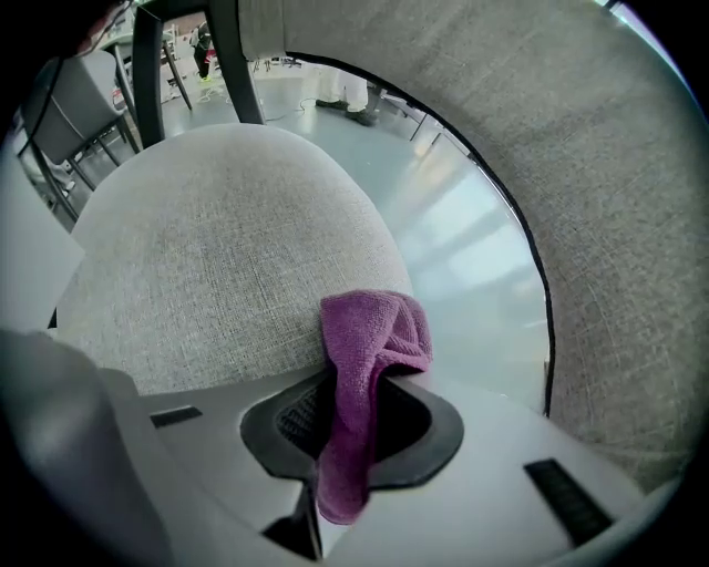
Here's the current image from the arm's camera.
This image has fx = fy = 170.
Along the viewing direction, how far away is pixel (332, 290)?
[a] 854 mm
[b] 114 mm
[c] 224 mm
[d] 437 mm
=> [b]
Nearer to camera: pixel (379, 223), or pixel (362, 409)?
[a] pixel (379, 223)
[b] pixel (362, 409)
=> [b]
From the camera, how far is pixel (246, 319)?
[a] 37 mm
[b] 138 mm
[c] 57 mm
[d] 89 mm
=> [d]
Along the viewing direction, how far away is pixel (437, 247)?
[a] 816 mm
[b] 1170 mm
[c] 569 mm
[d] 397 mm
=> [a]
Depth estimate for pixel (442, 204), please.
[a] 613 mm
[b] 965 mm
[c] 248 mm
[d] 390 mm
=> [b]
